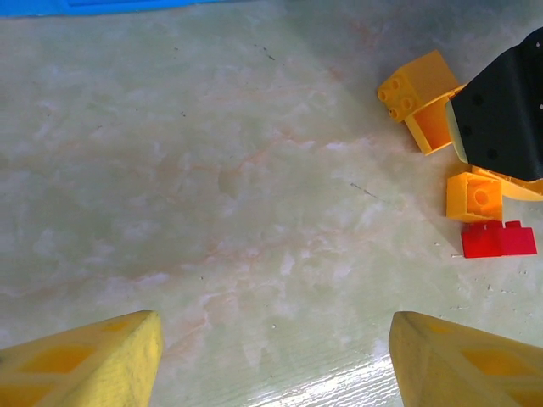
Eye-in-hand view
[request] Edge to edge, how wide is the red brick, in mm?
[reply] 25 millimeters.
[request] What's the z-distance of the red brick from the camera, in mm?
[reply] 223 millimeters.
